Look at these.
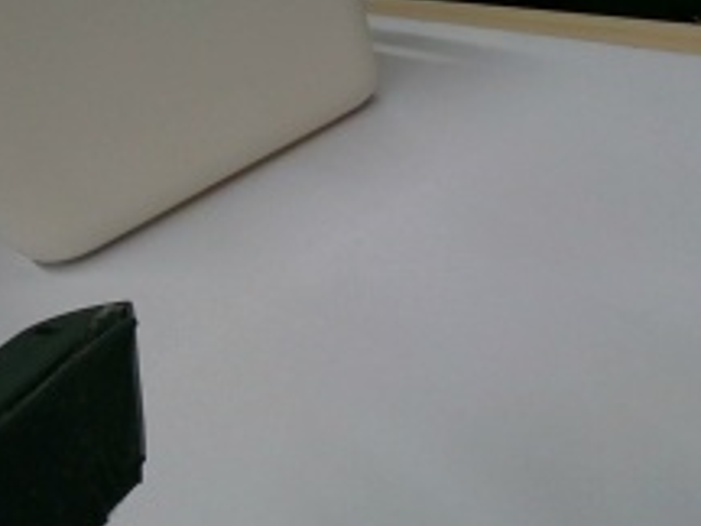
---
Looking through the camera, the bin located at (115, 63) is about 35 centimetres away.
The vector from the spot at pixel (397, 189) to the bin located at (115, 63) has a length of 15 centimetres.
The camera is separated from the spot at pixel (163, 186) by 39 centimetres.
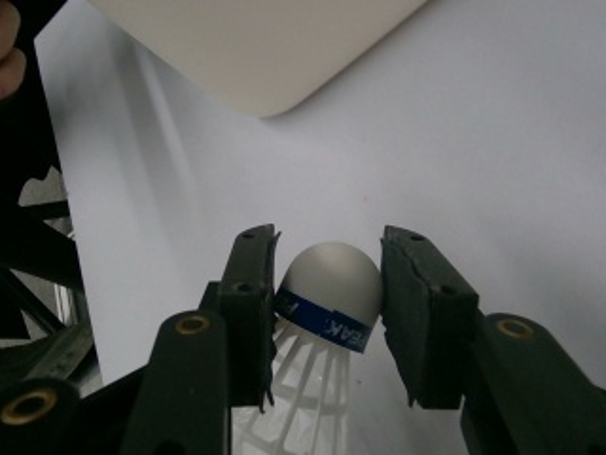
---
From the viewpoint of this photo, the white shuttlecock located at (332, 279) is 9 centimetres away.
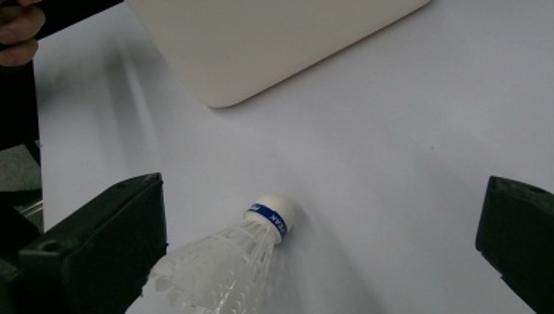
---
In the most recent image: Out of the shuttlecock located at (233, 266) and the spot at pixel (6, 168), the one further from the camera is the spot at pixel (6, 168).
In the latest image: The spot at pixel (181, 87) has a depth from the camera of 30 centimetres.
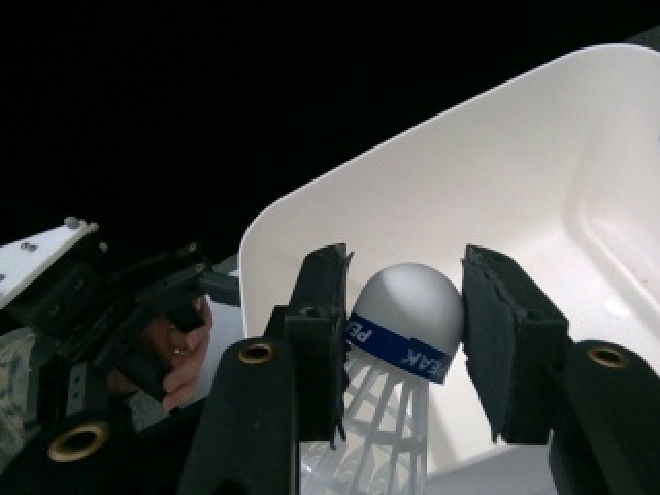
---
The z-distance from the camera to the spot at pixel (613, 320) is 30 centimetres.
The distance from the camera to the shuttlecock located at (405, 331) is 9 centimetres.
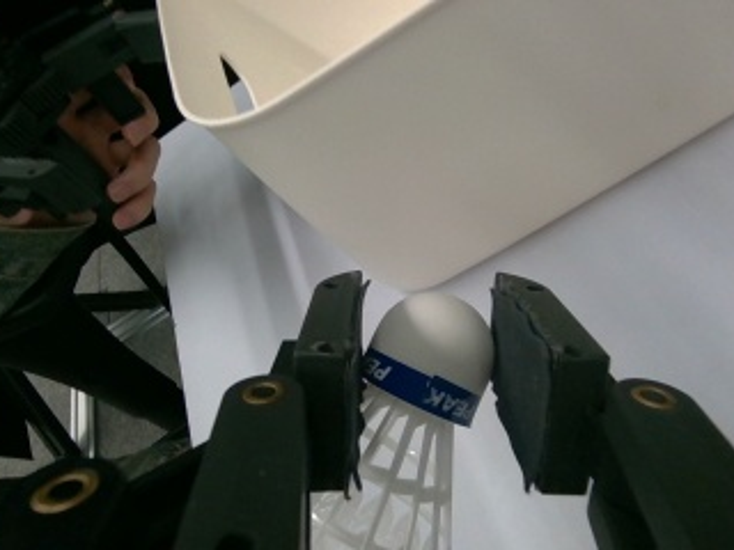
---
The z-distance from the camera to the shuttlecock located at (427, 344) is 9 centimetres.
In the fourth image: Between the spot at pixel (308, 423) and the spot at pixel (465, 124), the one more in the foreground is the spot at pixel (308, 423).
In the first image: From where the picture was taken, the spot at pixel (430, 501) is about 21 centimetres away.
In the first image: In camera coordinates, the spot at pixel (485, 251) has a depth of 30 centimetres.
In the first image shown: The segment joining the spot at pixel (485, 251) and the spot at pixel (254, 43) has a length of 18 centimetres.
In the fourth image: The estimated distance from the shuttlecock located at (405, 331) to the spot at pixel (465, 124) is 22 centimetres.
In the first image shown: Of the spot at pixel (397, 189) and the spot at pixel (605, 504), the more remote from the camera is the spot at pixel (397, 189).
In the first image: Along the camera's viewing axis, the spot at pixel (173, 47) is 36 centimetres out.
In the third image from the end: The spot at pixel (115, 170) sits 26 centimetres from the camera.
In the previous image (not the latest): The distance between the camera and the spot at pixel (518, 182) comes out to 32 centimetres.
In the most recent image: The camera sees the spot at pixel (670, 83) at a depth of 19 centimetres.
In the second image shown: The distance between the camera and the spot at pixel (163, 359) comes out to 6 centimetres.
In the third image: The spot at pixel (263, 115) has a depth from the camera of 25 centimetres.
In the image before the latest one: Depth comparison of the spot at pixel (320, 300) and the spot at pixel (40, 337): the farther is the spot at pixel (40, 337).
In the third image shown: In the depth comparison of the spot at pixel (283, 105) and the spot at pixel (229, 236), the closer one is the spot at pixel (229, 236).
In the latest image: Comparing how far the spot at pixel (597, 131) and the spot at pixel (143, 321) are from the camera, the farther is the spot at pixel (143, 321).
